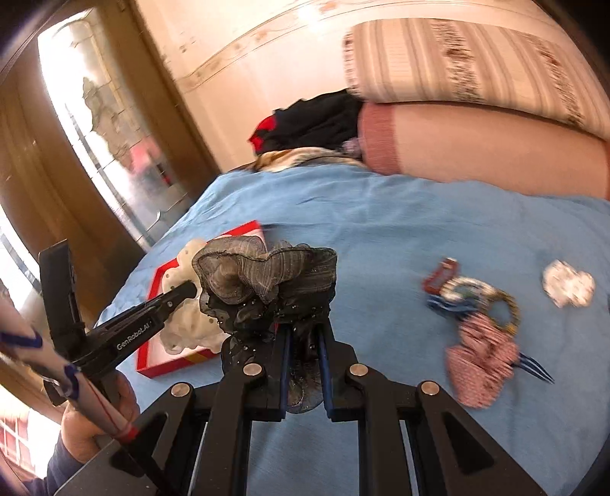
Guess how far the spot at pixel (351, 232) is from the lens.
37.8cm.

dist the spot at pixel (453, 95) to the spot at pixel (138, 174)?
Around 114.7cm, point to point.

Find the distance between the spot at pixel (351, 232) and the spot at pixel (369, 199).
roughly 10.9cm

